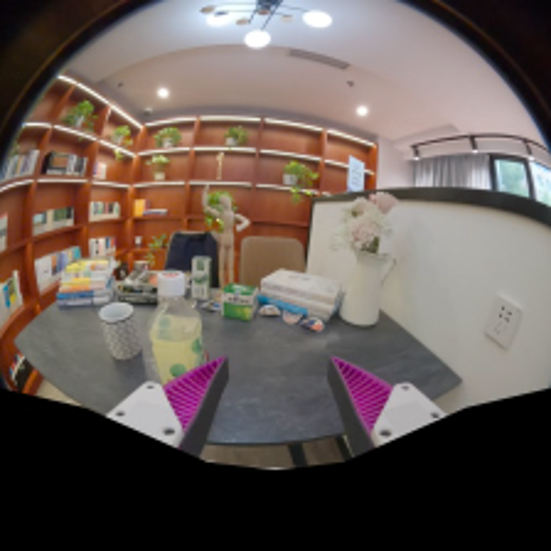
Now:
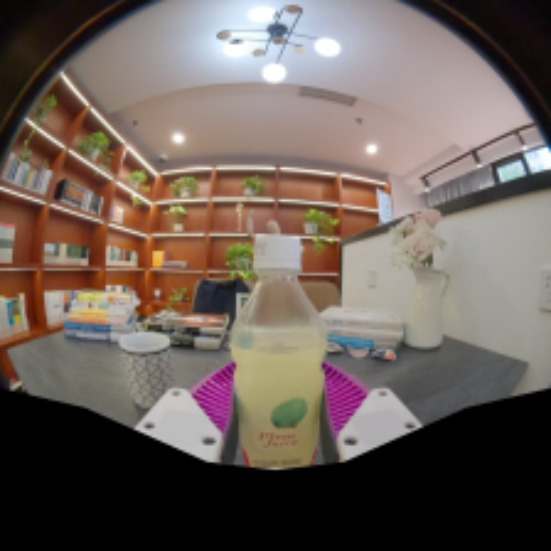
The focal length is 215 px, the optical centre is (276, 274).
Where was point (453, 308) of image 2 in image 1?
[397, 291]
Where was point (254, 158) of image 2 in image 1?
[239, 109]
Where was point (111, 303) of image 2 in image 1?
[93, 270]
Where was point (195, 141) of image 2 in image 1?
[179, 95]
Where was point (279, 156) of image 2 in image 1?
[265, 108]
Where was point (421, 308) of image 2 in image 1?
[356, 288]
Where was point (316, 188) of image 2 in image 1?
[300, 140]
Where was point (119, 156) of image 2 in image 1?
[103, 116]
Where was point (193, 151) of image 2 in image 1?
[177, 103]
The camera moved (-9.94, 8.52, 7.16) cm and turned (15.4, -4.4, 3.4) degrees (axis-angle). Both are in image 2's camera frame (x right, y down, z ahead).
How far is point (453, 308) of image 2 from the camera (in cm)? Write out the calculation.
Match in image 1: (397, 291)
Lens distortion: too large to triangulate
Estimated depth ≈ 48.2 cm
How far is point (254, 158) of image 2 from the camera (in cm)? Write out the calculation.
Match in image 1: (239, 109)
Lens distortion: too large to triangulate
Estimated depth ≈ 244.8 cm
